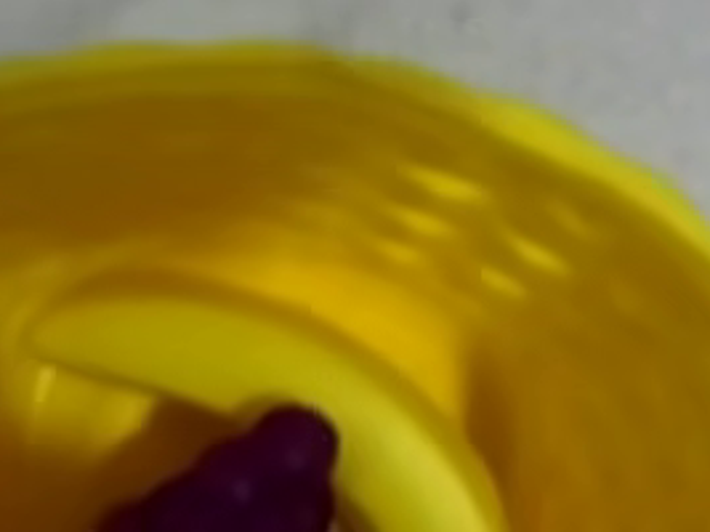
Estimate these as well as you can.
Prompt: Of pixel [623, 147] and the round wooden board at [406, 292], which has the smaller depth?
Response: no round wooden board in view

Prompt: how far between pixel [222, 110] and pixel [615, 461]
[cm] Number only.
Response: 11

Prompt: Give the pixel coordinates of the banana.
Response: [355, 448]

